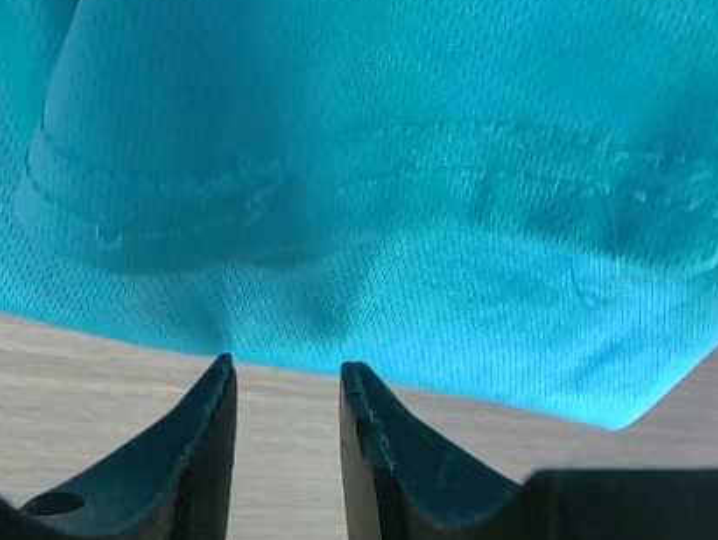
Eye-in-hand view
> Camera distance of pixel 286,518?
Roughly 263 mm.
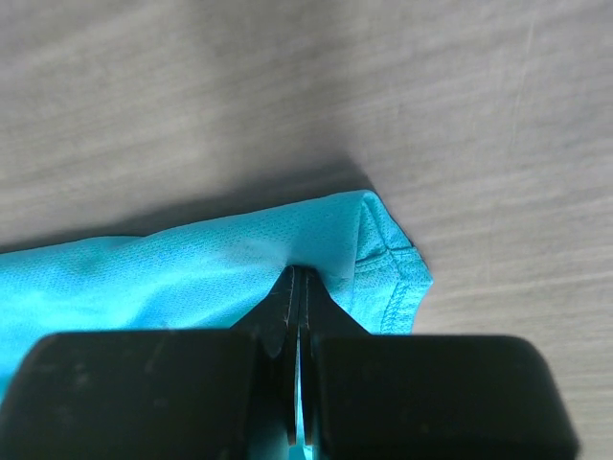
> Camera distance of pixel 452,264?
Roughly 146 mm.
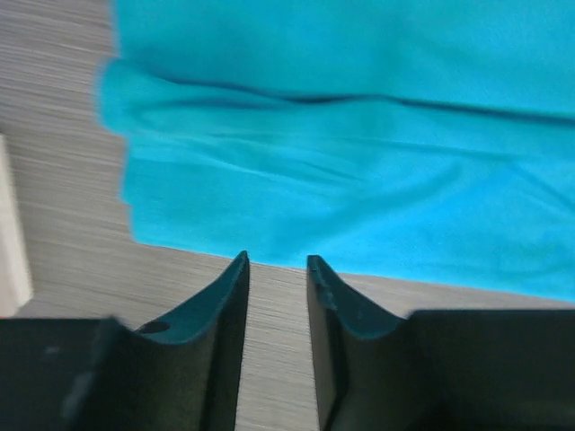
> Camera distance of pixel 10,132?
Roughly 230 mm.
